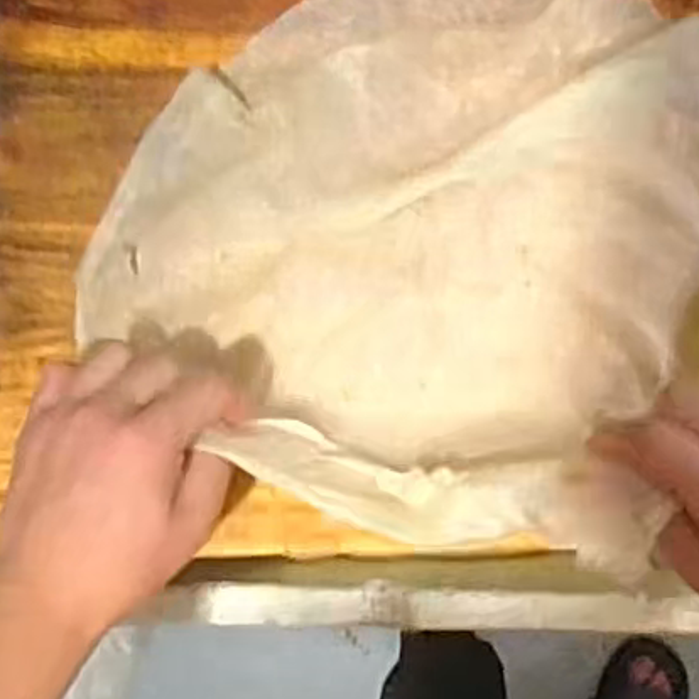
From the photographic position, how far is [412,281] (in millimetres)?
511

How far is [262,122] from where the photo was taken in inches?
20.22

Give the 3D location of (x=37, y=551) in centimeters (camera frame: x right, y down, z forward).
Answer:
(-12.2, 8.0, 41.7)

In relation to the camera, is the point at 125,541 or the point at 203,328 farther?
the point at 203,328

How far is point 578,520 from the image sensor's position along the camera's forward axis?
0.458m

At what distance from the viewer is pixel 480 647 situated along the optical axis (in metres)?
1.146

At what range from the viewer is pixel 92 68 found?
53.8 cm

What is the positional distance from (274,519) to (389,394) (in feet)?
0.277

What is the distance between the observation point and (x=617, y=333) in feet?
1.626

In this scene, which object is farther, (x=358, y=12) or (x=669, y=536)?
(x=358, y=12)

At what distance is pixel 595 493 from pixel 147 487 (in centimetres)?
19.5

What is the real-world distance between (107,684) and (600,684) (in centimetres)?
63.6

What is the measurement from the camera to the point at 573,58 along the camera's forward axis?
0.501 metres

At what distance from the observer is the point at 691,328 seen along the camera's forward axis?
488mm

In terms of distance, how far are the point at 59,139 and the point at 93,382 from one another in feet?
0.496

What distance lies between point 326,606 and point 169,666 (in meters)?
0.754

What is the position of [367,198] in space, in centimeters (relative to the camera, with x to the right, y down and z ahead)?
(1.0, -7.6, 51.2)

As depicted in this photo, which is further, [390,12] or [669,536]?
[390,12]

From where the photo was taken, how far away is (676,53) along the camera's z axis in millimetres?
496

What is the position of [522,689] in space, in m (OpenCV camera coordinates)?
(0.203, 0.397, 1.175)

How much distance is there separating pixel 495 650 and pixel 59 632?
810 millimetres
